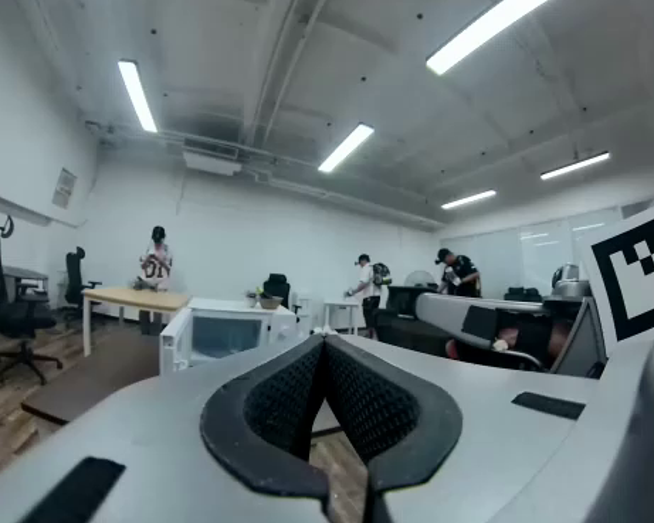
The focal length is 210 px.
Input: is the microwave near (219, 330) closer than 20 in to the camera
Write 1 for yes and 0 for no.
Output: 0
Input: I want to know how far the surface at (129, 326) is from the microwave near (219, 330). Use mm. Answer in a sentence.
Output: The direct distance between the surface at (129, 326) and the microwave near (219, 330) works out to 3441 mm.
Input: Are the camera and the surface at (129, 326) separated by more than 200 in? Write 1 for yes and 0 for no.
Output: 0
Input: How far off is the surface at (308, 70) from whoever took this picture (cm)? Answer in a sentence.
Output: The surface at (308, 70) appears at a camera distance of 204.7 cm.
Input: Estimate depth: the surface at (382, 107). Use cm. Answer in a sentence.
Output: The camera is separated from the surface at (382, 107) by 268.5 cm.
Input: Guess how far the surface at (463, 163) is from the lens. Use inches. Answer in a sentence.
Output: The range from the camera to the surface at (463, 163) is 158.9 in.
